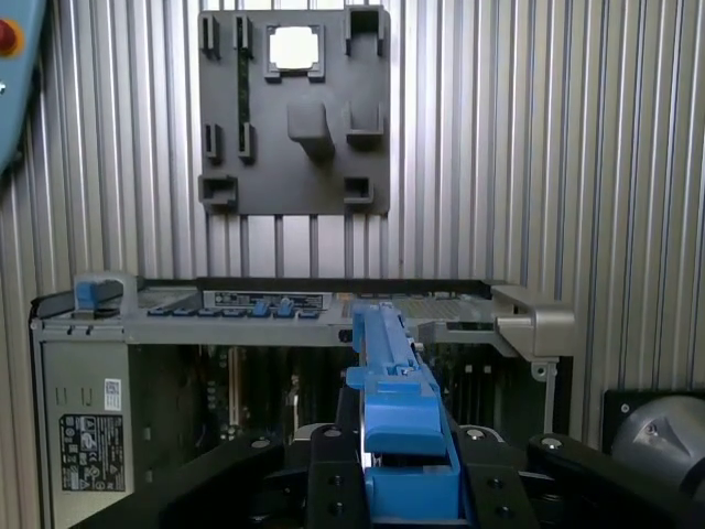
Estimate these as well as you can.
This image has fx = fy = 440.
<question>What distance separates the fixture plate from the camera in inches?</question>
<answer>18.9 inches</answer>
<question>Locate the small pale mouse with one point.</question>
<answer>small pale mouse not visible</answer>
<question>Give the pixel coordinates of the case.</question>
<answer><529, 324></answer>
